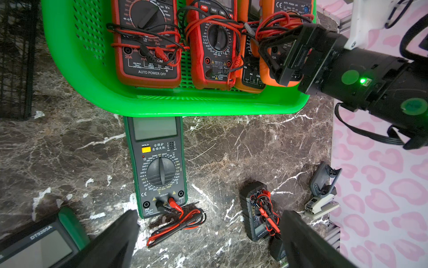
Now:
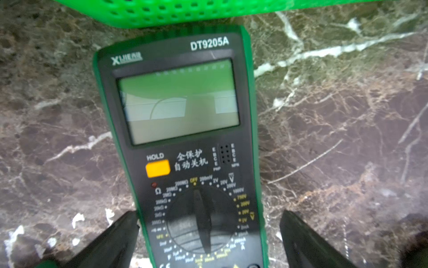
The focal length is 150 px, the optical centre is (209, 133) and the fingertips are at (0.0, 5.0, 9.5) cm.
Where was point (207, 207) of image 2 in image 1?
[164, 165]
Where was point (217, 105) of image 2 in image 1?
[169, 127]
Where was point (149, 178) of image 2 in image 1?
[142, 153]
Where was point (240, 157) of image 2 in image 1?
[177, 146]
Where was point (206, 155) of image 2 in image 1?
[164, 145]
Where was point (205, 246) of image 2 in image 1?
[162, 182]
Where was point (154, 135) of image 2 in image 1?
[145, 136]
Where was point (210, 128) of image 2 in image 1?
[166, 135]
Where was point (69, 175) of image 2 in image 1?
[89, 157]
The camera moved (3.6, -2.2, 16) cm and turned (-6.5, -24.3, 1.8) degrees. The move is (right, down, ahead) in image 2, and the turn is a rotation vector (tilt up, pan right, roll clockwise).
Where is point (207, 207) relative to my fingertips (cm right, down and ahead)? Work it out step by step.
Same point in image 1: (164, 165)
Lens distortion: small
Corrected for the turn = (164, 165) rotated by (6.5, 24.3, -1.8) degrees = (230, 147)
Parallax in y = 147 − 207 = -60 px
Pixels from centre = 147 − 133 = 14 px
Depth = (focal length × move down − pixels from centre × move ahead) ÷ parallax = (150 × (-2.2) − 14 × 16) ÷ (-60) = (-330 − 224) ÷ (-60) = -554 ÷ (-60) = 9.2 cm
Right of the camera ≈ -0.1 cm
Down from the camera ≈ 4.2 cm
From the fingertips = (right, down, depth) − fingertips = (-0.1, 4.2, 9.2) − (0.0, 5.0, 9.5) = (-0.1, -0.8, -0.3) cm
Is that point where the fingertips would close? yes
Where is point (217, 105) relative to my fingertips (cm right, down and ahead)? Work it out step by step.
Same point in image 1: (169, 127)
Lens distortion: small, but non-square pixels can throw off triangulation
Depth by eye ≈ 8.4 cm
Right of the camera = (x − centre x) × depth ÷ focal length = (217 − 209) × 8.4 ÷ 150 = 0.4 cm
Down from the camera = (y − centre y) × depth ÷ focal length = (105 − 133) × 8.4 ÷ 150 = -1.6 cm
From the fingertips = (right, down, depth) − fingertips = (0.4, -1.6, 8.4) − (0.0, 5.0, 9.5) = (0.4, -6.6, -1.1) cm
Is that point where the fingertips would close? no
